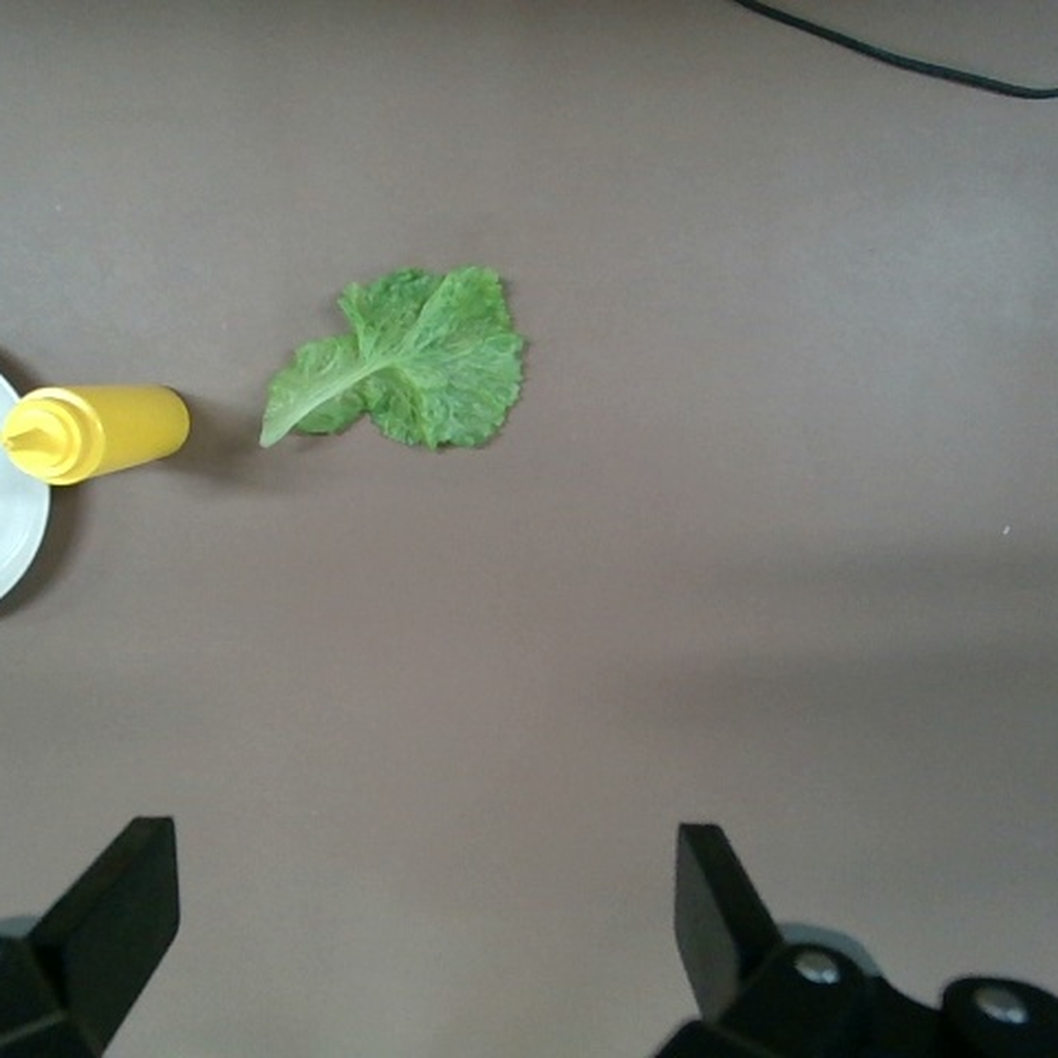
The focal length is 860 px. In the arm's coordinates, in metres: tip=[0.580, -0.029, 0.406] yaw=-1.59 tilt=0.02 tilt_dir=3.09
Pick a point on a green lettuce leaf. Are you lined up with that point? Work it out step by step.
Green lettuce leaf: at (428, 362)
Where the gripper would land: (468, 538)
Gap right in the image ≈ -0.022 m
Gap up in the image ≈ 0.114 m
Image right, in the arm's axes = (cos(yaw), sin(yaw)) = (cos(-1.59), sin(-1.59)) = (-0.019, -1.000)
Image up, in the arm's axes = (-sin(yaw), cos(yaw)) = (1.000, -0.019)
Move = gap right * image right + gap up * image up = -0.022 * (-0.019, -1.000) + 0.114 * (1.000, -0.019) = (0.114, 0.020) m
New position = tip + move = (0.580, -0.029) + (0.114, 0.020) = (0.694, -0.009) m
Distance to move = sqrt(0.114^2 + 0.020^2) = 0.116 m
Lined up (within 0.02 m)? 0.116 >= 0.02, so no
